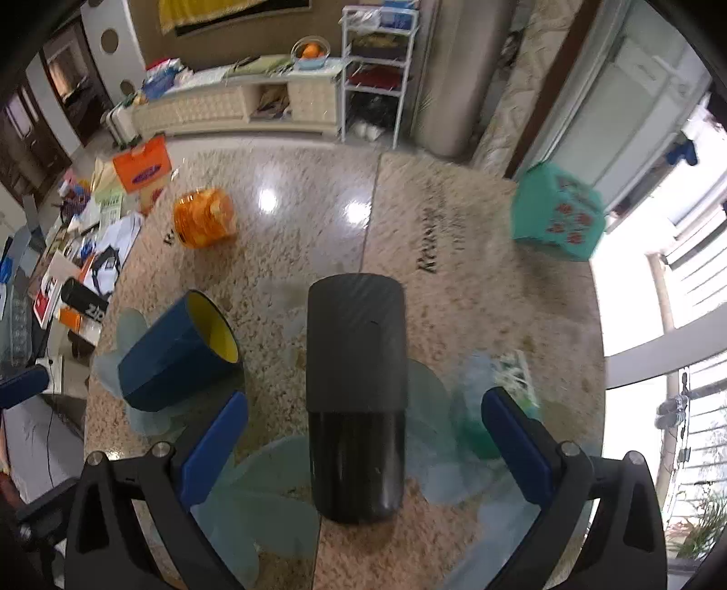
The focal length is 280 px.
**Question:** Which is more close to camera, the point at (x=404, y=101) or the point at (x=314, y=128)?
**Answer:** the point at (x=404, y=101)

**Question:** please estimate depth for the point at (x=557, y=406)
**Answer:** approx. 8.4 inches

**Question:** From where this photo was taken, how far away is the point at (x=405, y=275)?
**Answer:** approx. 10.6 inches

